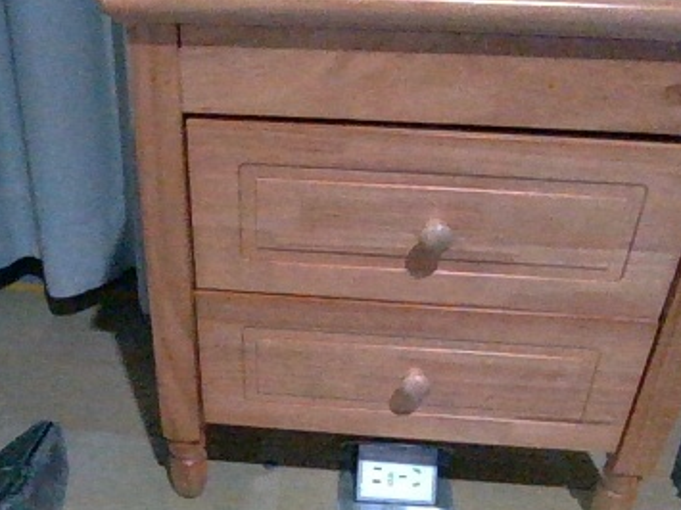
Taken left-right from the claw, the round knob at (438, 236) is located 87 millimetres to the right.
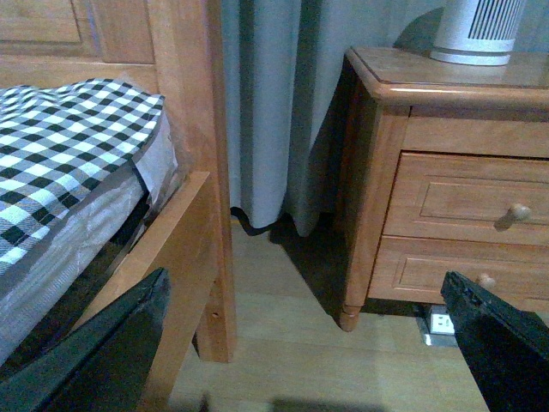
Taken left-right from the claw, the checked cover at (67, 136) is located 171 millimetres to the left.
